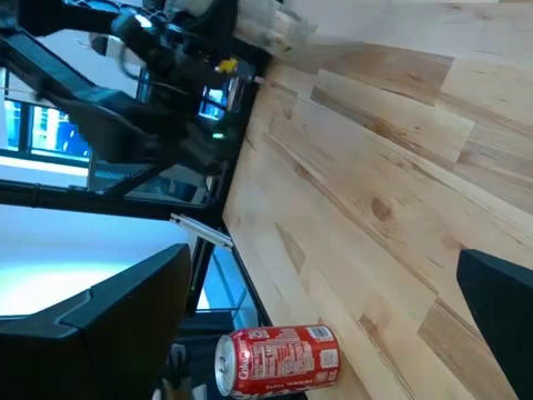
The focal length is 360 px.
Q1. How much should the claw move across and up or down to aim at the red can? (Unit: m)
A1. Left by 0.032 m, down by 0.212 m.

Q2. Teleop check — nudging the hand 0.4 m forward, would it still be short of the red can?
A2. No.

